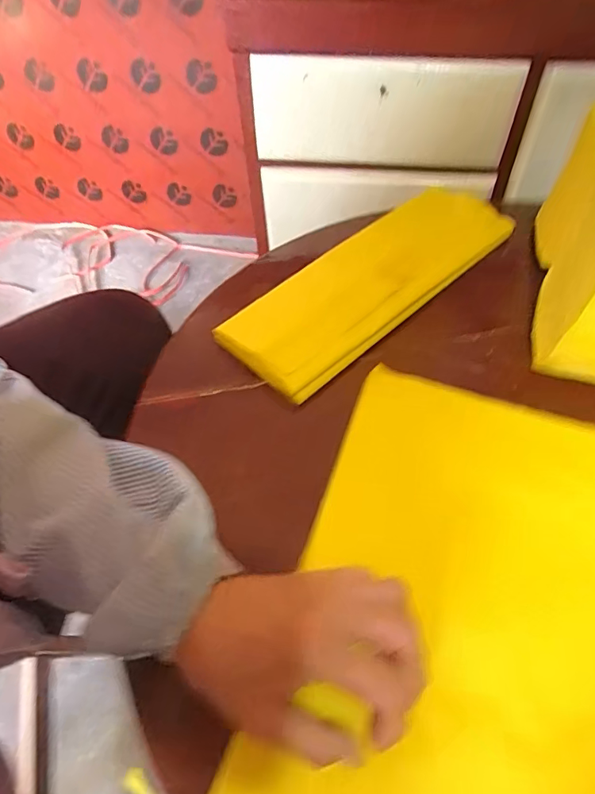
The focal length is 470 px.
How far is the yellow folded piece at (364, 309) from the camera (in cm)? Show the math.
Edges: (251, 371), (480, 198)
Real size ≈ 31.0 cm
Size in pixels = √((480 - 251)² + (371 - 198)²) = 287 px
Distance = focal length · real size / size in pixels = 470 · 31.0 / 287 = 50.8 cm
